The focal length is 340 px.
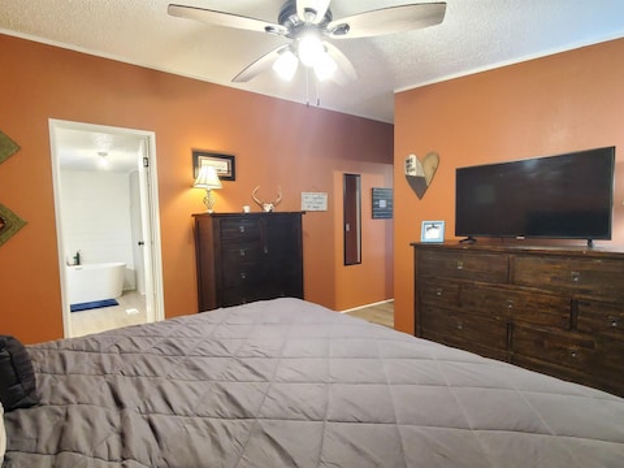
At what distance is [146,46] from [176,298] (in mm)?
2046

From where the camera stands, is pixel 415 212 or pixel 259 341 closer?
pixel 259 341

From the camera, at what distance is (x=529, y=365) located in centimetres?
231

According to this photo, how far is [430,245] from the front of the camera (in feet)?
9.04

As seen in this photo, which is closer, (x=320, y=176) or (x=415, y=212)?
(x=415, y=212)

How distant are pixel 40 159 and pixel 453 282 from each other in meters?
3.22

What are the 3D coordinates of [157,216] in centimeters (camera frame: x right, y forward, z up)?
(-135, 289, 15)

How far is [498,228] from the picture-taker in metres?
2.65

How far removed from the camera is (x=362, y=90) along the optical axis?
11.2 ft

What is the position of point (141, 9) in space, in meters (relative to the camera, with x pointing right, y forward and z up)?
(-1.03, 1.98, 1.35)

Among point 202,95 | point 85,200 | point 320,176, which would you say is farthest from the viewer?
point 85,200

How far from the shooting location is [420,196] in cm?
336

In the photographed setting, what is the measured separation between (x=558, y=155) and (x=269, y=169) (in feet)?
8.09

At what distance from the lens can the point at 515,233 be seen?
2554mm

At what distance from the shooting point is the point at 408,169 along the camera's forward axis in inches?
127

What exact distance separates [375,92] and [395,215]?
1290mm

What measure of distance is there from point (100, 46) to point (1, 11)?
56cm

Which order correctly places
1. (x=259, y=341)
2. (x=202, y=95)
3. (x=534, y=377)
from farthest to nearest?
(x=202, y=95), (x=259, y=341), (x=534, y=377)

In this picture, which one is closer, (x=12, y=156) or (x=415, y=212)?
(x=12, y=156)

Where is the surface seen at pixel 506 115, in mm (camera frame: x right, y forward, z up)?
(1601, 2823, 983)

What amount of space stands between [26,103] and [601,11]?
150 inches

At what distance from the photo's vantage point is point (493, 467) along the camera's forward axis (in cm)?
74

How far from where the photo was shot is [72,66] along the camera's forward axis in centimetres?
244
